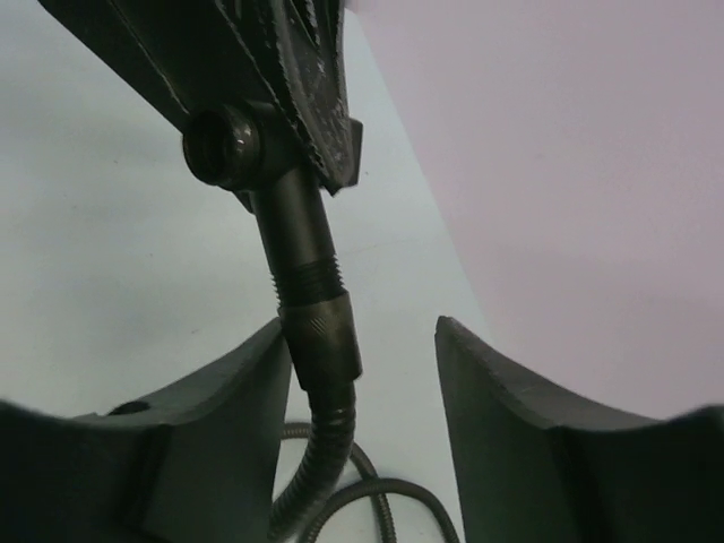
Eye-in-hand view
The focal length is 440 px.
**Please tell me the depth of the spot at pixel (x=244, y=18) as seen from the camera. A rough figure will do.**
102 mm

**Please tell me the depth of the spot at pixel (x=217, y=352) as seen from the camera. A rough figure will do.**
360 mm

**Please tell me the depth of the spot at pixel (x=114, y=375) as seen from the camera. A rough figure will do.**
300 mm

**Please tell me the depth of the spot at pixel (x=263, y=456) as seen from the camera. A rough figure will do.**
107 mm

